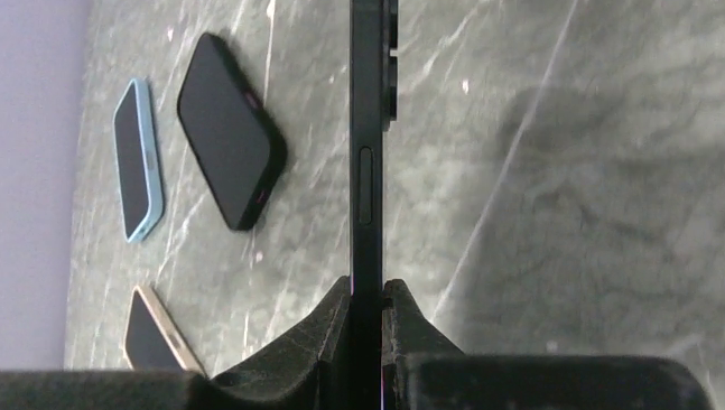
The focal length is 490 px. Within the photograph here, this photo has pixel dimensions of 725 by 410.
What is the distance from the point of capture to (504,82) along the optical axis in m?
0.188

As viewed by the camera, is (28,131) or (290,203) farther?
(28,131)

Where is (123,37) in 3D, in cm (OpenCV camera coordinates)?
(-26.7, -18.7, 56.7)

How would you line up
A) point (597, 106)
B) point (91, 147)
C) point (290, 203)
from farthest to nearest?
1. point (91, 147)
2. point (290, 203)
3. point (597, 106)

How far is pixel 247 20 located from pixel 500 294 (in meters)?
0.268

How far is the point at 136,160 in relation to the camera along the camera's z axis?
1.535 ft

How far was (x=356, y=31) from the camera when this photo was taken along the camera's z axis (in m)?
0.111

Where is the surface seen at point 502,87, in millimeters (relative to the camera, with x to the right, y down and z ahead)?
(55, -45, 188)

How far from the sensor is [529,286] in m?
0.173

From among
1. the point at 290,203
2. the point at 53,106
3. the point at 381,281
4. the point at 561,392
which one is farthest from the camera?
the point at 53,106

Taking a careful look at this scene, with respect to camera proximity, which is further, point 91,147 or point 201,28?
point 91,147

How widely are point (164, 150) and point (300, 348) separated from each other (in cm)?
40.8

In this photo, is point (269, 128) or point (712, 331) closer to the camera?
point (712, 331)

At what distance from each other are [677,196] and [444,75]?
107 mm

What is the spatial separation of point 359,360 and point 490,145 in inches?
4.35

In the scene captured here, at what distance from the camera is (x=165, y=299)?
0.430 metres

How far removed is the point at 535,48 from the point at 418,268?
0.100 metres

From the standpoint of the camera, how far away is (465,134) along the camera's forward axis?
0.200 meters

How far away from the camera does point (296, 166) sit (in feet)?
0.953

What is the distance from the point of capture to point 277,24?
0.319m

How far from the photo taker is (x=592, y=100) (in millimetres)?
161

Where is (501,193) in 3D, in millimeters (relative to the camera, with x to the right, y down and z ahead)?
(54, -4, 185)

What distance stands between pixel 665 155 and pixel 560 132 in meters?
0.036
